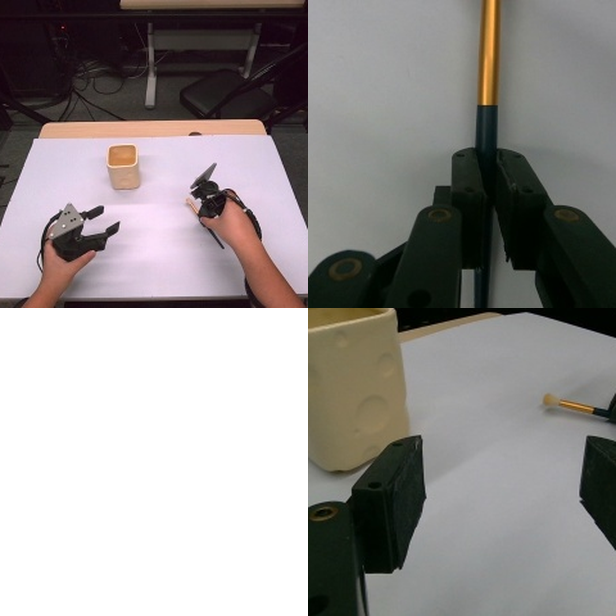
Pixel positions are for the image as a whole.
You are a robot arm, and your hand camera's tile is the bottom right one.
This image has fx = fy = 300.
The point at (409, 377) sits 14.2 in from the camera.
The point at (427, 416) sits 11.9 in from the camera.
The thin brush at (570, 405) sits 11.8 in from the camera.
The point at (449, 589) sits 6.6 in from the camera.
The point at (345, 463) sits 9.0 in from the camera.
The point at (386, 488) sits 2.9 in from the camera.
